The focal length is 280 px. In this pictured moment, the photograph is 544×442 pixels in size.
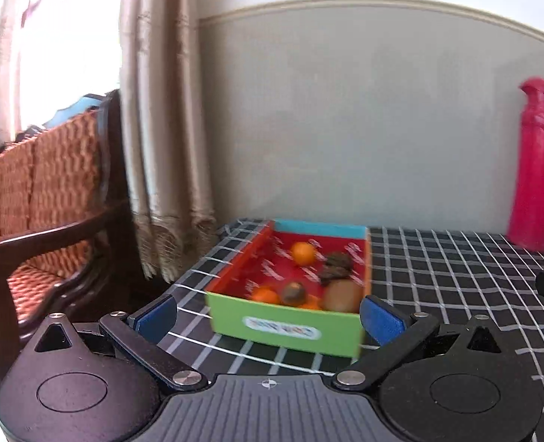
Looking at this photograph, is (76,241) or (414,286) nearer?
(414,286)

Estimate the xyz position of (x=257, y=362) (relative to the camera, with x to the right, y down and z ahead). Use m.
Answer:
(-0.015, 0.147, 0.262)

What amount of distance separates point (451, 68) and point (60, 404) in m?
0.751

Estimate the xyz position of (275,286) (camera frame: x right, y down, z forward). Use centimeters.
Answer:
(0.6, 9.5, 39.9)

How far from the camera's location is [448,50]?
0.461 metres

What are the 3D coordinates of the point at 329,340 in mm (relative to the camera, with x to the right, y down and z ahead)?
(58, 119, 255)

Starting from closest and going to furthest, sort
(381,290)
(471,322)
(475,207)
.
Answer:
(471,322)
(381,290)
(475,207)

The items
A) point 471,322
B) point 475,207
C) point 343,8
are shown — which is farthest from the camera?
point 475,207

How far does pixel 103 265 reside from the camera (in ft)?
2.207

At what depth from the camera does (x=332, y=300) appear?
0.972ft

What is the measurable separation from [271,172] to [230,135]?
0.146 metres

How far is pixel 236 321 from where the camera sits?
0.931 feet

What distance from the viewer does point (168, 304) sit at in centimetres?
11.7

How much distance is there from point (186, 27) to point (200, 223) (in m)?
0.509

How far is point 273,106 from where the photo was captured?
63.9 cm

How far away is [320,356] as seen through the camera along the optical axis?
26.5cm

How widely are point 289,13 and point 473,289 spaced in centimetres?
70.5

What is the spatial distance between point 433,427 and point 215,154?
745mm

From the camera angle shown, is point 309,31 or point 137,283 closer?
point 309,31

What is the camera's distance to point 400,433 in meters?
0.039

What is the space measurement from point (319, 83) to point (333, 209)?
0.309 meters

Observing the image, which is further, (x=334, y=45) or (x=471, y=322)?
(x=334, y=45)

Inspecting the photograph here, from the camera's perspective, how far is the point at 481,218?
552 millimetres
